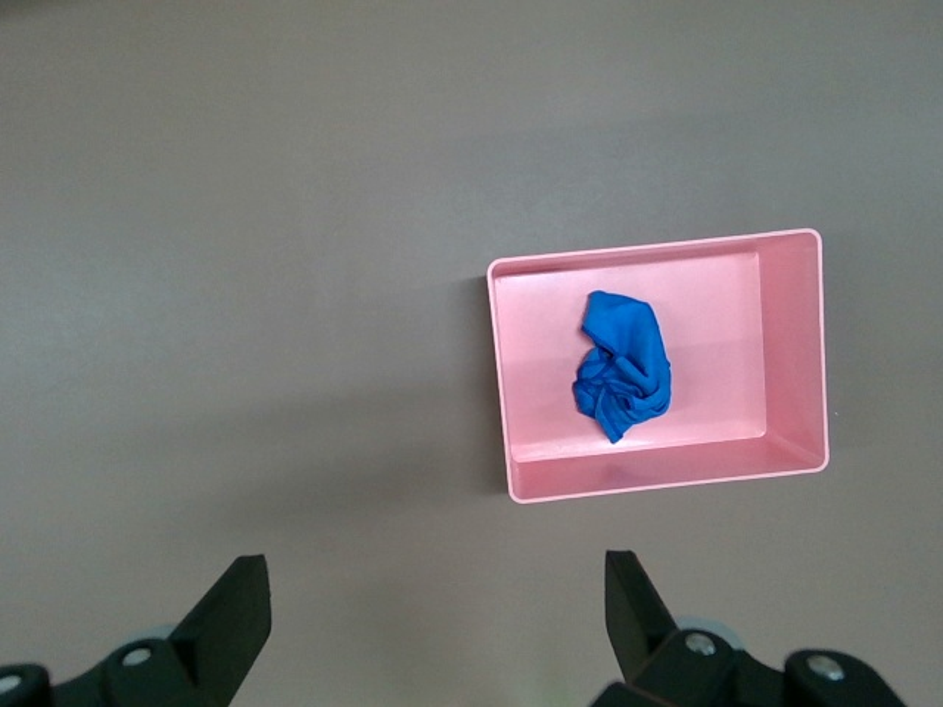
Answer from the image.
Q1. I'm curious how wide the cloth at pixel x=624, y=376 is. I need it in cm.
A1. roughly 9.4 cm

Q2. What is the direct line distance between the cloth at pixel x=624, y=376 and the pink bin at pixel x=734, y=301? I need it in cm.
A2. roughly 16.1 cm

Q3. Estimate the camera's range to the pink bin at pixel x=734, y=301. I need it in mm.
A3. roughly 637 mm

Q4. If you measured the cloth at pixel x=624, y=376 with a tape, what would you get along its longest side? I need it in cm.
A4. roughly 15.9 cm

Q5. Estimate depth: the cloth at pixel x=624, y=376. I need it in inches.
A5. roughly 23.8 in

